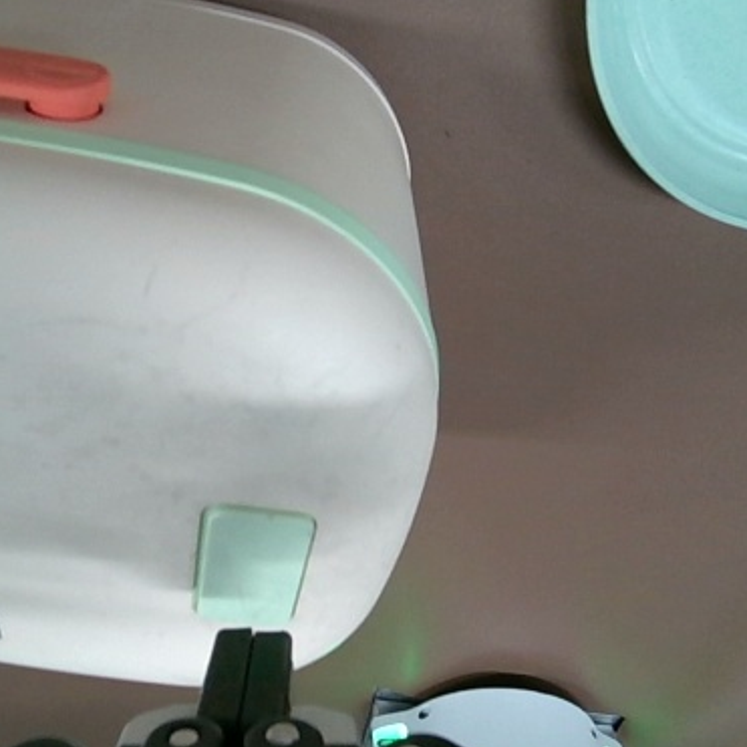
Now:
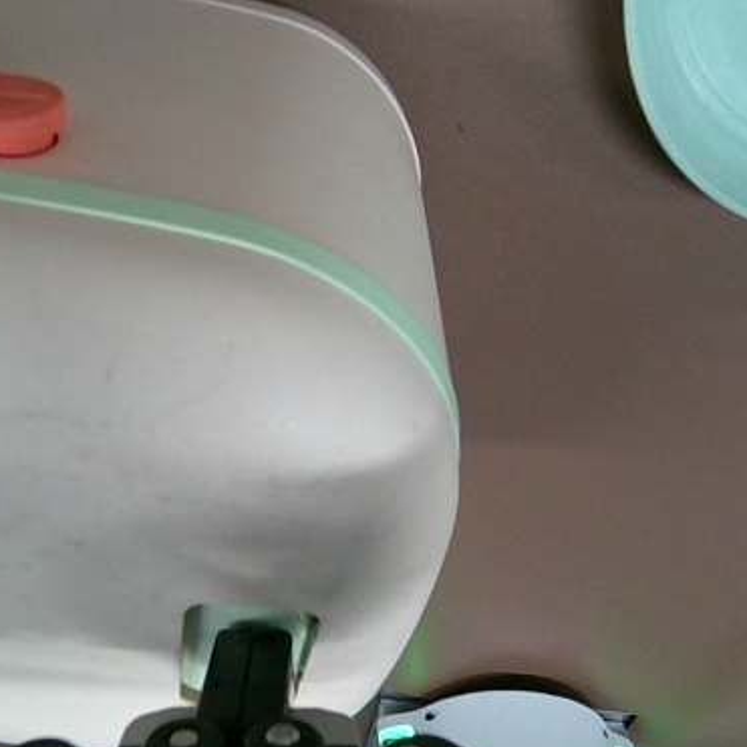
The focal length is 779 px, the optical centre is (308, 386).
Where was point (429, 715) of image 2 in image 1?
[422, 714]
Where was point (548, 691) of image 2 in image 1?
[538, 689]
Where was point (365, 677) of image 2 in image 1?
[356, 589]
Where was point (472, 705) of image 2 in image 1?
[464, 703]
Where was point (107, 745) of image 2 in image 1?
[126, 665]
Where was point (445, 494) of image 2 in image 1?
[425, 411]
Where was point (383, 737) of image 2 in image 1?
[378, 737]
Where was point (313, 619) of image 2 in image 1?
[311, 522]
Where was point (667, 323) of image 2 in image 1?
[639, 317]
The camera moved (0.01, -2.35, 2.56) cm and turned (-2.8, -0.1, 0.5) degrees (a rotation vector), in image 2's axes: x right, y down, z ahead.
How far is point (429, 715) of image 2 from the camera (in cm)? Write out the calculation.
In image 1: (422, 714)
Lens distortion: small
Corrected for the turn = (422, 714) rotated by (2.8, 0.1, -0.5) degrees = (424, 669)
Disparity in y = 669 − 715 = -46 px
Pixels from centre = 669 − 386 = 283 px
Depth = (focal length × move down − pixels from centre × move ahead) ÷ disparity = (779 × (-2.35) − 283 × 2.56) ÷ (-46) = (-1830.65 − 724.48) ÷ (-46) = -2555.13 ÷ (-46) = 55.5 cm
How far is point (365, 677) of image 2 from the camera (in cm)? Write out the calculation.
In image 1: (356, 589)
Lens distortion: small
Corrected for the turn = (356, 589) rotated by (2.8, 0.1, -0.5) degrees = (358, 548)
Disparity in y = 548 − 677 = -129 px
Pixels from centre = 548 − 386 = 162 px
Depth = (focal length × move down − pixels from centre × move ahead) ÷ disparity = (779 × (-2.35) − 162 × 2.56) ÷ (-129) = (-1830.65 − 414.72) ÷ (-129) = -2245.37 ÷ (-129) = 17.4 cm
